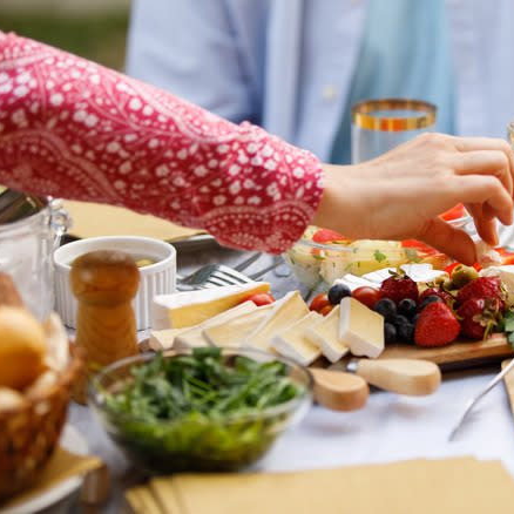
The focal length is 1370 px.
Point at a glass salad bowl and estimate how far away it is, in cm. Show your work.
Pixel: (198, 406)
Edges: (95, 413), (311, 399)
Apparent size = sqrt((311 - 95)^2 + (413 - 399)^2) = 216 px
Real size: about 13.0 cm
Depth = focal length * real size / apparent size = 1370 * 13.0 / 216 = 82.5 cm
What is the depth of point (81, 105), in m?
0.887
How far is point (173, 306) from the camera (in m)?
0.976
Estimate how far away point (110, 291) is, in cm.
91.2
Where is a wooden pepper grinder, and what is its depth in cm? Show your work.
Pixel: (103, 310)
Edges: (85, 403), (109, 250)
Apparent size = sqrt((109 - 85)^2 + (403 - 250)^2) = 155 px
Real size: about 10.4 cm
Depth = focal length * real size / apparent size = 1370 * 10.4 / 155 = 91.9 cm
